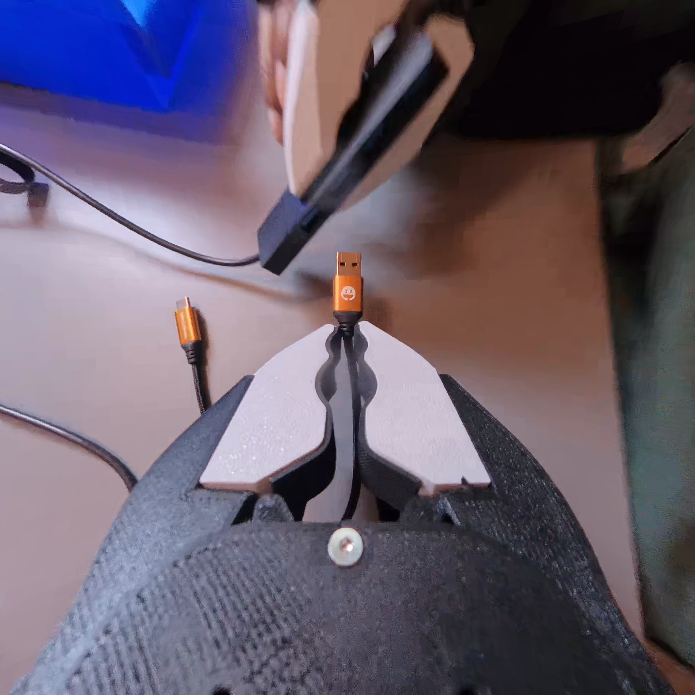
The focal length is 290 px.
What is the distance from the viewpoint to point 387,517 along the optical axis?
15.4 centimetres

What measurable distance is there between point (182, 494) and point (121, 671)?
2.7cm

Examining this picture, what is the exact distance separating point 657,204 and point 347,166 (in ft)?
0.644

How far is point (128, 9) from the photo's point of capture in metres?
0.151

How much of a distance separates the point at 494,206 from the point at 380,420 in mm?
193

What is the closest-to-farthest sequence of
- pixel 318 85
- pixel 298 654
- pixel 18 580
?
pixel 298 654 → pixel 318 85 → pixel 18 580

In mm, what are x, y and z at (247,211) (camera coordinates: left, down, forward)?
(66, -89, 191)

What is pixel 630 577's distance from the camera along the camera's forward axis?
0.154 m

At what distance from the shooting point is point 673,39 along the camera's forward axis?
0.209 metres

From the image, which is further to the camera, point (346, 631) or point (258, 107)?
point (258, 107)

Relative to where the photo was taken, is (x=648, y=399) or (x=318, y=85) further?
(x=648, y=399)

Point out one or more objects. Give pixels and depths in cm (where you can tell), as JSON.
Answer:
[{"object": "smooth tabletop", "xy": [470, 338], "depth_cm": 18.0}, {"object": "braided cable", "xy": [356, 434]}]

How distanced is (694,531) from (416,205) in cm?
23.4

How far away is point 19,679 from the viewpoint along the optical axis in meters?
0.129

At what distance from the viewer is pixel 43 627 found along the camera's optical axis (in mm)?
134

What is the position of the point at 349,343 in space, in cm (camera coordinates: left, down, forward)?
(-0.1, -0.2, 14.8)

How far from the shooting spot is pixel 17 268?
0.173 meters

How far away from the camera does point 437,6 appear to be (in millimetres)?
112
